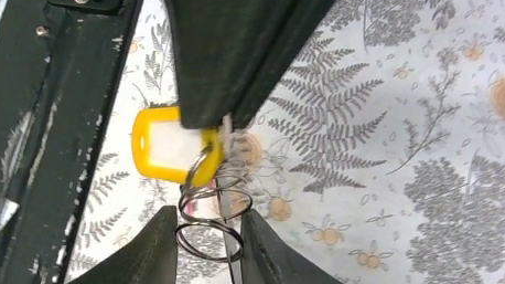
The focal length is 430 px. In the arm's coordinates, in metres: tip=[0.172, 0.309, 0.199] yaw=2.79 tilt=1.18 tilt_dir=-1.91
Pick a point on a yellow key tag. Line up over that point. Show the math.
Yellow key tag: at (167, 148)
Going straight down, the gripper lands at: (209, 219)
Offset right in the image ~ -0.011 m
Offset up in the image ~ 0.014 m
Image right, in the arm's axes = (cos(yaw), sin(yaw)) = (cos(2.79), sin(2.79)) = (-0.939, 0.344)
Image up, in the arm's axes = (-sin(yaw), cos(yaw)) = (-0.344, -0.939)
Move = offset right * image right + offset up * image up = -0.011 * (-0.939, 0.344) + 0.014 * (-0.344, -0.939) = (0.006, -0.017) m
Goal = tip + move = (0.172, 0.309) + (0.006, -0.017) = (0.178, 0.292) m
Length of the move = sqrt(0.006**2 + (-0.017)**2) = 0.018 m
Lined up already (within 0.02 m)? 0.018 < 0.02, so yes
